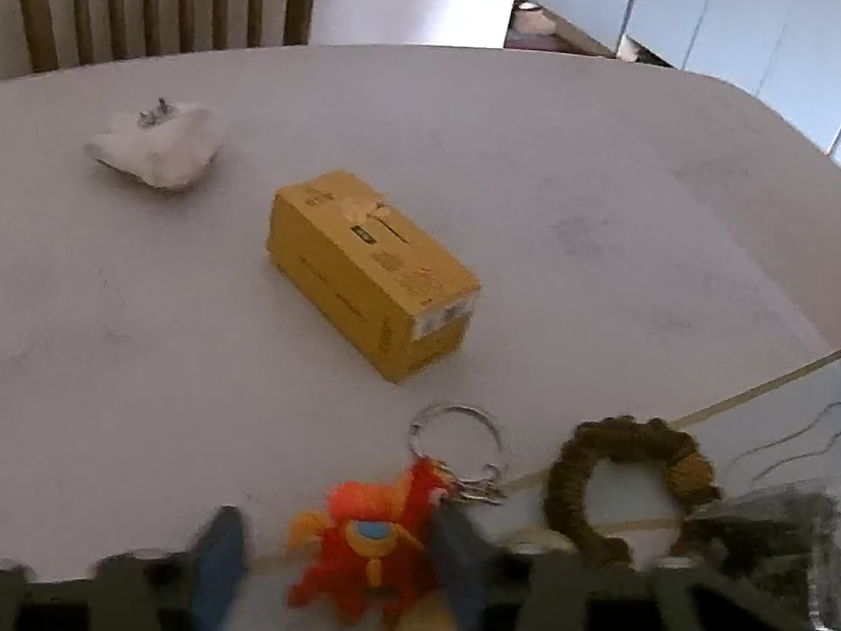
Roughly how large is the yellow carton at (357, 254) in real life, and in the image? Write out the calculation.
Real size ~ 7.7 cm
Opposite edges: (290, 185), (452, 350)
Apparent size = sqrt((452 - 290)**2 + (350 - 185)**2) = 231 px
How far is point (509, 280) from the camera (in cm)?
25.2
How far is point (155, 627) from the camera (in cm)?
7.9
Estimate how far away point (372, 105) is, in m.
0.333
